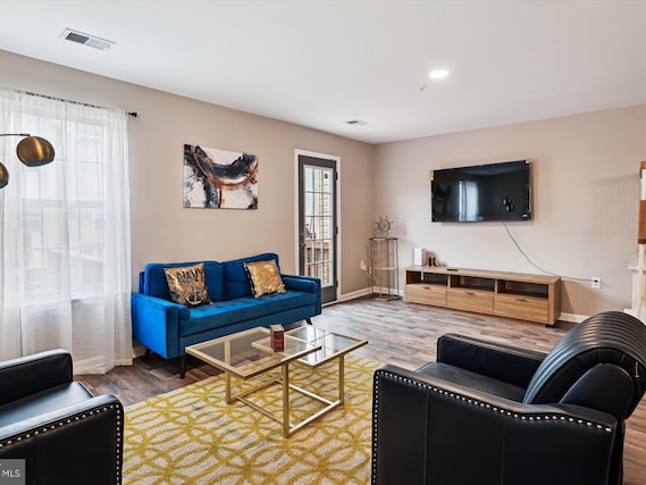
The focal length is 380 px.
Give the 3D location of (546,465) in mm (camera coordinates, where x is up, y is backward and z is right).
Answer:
(-735, -1275, 737)

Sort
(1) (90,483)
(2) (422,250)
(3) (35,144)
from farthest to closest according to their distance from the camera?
(2) (422,250) → (3) (35,144) → (1) (90,483)

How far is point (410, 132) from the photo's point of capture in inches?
219

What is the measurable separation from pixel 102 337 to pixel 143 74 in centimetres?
230

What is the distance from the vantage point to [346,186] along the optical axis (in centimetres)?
595

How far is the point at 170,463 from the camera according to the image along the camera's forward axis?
196 centimetres

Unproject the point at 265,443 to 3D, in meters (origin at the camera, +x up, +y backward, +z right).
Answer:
(-1.15, -2.16, -0.33)

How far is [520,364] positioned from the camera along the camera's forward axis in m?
2.04

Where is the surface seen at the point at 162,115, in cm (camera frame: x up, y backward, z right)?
(125, -367, -158)

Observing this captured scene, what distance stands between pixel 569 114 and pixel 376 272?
3.42 meters

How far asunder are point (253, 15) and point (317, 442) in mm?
2598

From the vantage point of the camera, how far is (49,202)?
114 inches

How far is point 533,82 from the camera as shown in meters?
3.57

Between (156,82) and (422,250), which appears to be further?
(422,250)

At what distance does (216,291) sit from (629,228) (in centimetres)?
464

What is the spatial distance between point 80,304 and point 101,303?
0.16 m

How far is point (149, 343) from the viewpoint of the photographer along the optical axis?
3185 millimetres

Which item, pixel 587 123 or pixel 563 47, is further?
pixel 587 123

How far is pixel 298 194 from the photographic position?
5120 mm

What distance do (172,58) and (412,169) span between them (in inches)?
161

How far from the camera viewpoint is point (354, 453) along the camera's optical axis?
2074 millimetres

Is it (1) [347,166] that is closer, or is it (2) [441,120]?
(2) [441,120]

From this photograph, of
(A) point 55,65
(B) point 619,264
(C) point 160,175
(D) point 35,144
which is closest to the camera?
(D) point 35,144
